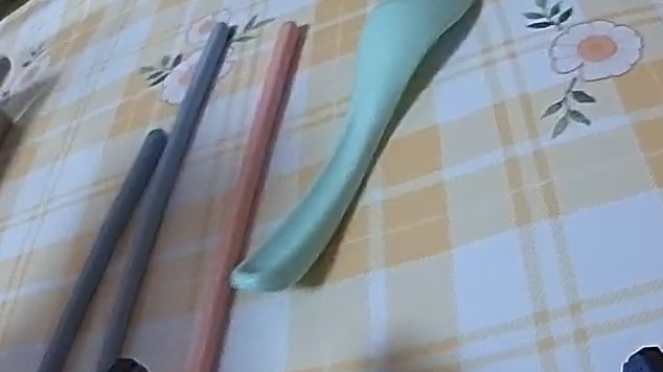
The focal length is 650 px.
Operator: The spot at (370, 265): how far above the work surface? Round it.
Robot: 0 cm.
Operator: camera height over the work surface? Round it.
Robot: 14 cm.
